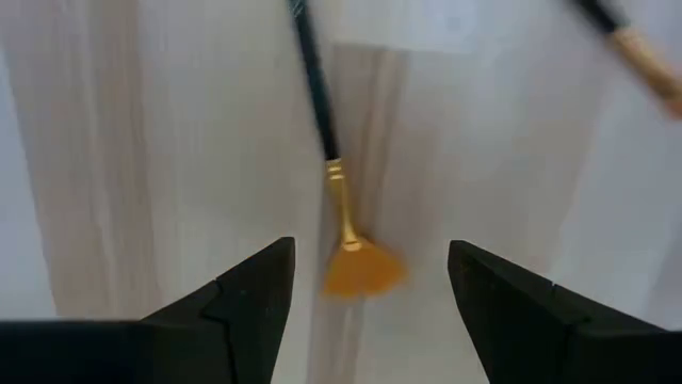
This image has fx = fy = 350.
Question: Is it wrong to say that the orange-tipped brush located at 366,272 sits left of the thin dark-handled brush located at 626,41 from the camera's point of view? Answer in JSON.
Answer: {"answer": "no"}

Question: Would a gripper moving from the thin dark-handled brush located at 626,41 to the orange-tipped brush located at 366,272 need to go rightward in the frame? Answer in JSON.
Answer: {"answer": "no"}

